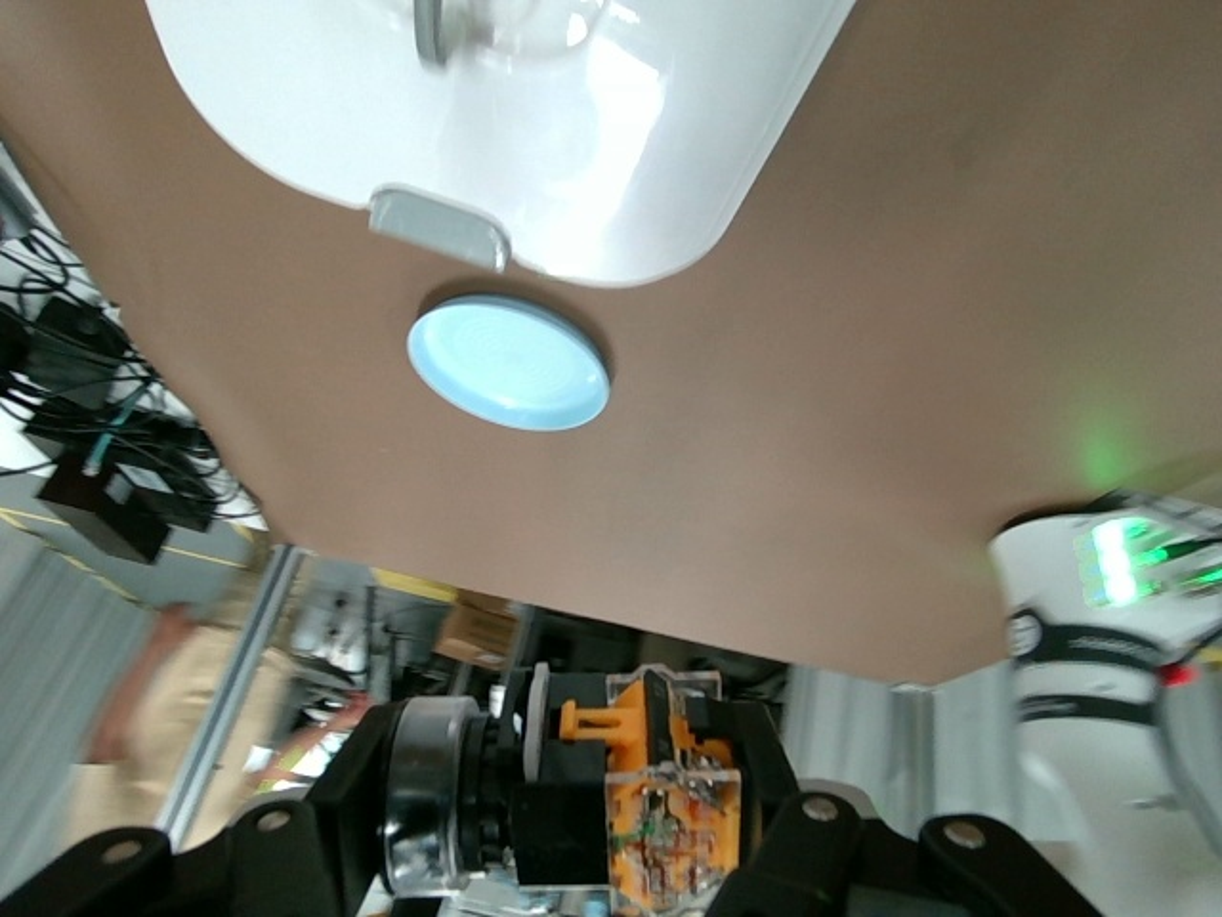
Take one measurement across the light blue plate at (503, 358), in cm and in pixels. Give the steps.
Physical span ~ 18.8 cm
Edge pixels: (410, 329), (608, 395)
Span in pixels = sqrt((608 - 410)**2 + (395 - 329)**2) = 209 px
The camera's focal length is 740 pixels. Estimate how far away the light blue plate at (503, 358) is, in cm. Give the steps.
Depth = focal length * physical span / span in pixels = 740 * 18.8 / 209 = 66.6 cm
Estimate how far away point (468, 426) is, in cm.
81.7
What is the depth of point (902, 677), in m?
1.279
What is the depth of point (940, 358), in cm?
57.2
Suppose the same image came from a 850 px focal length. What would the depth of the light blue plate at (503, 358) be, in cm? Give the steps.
Depth = focal length * physical span / span in pixels = 850 * 18.8 / 209 = 76.5 cm
